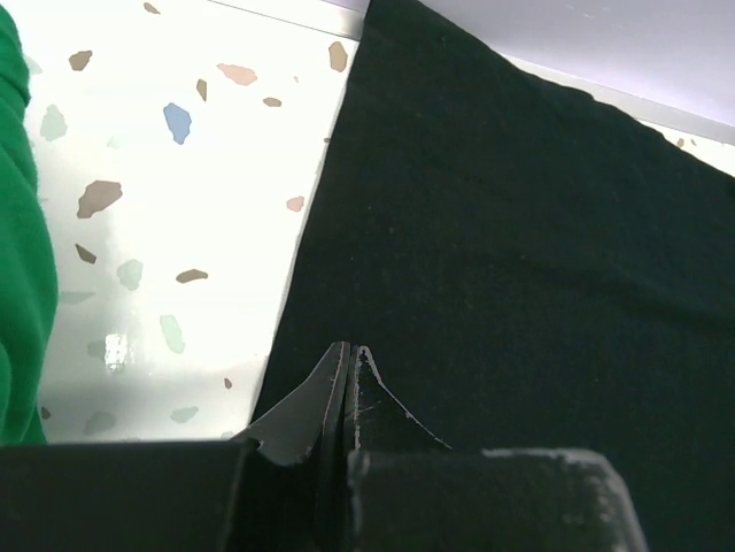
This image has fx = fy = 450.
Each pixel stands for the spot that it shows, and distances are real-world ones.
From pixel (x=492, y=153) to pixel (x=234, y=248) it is 178mm.
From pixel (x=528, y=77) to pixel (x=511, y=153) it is 67mm.
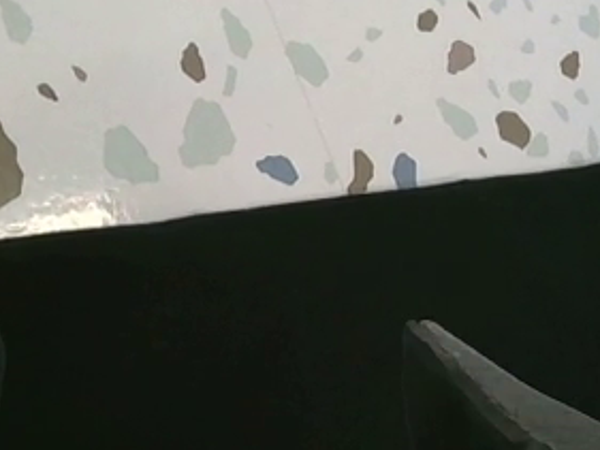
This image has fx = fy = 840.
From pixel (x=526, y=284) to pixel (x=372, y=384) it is 90mm.
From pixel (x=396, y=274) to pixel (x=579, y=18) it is 190mm.
